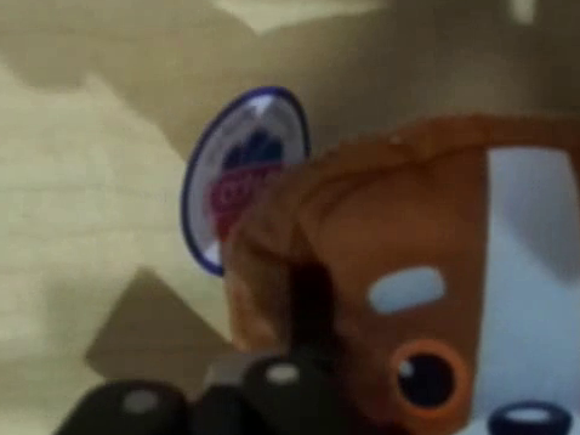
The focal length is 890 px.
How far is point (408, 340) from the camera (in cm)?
14.1
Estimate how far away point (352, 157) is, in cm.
14.7
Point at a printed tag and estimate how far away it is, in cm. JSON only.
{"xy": [255, 142], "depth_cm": 17.3}
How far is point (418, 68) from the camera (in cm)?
17.8
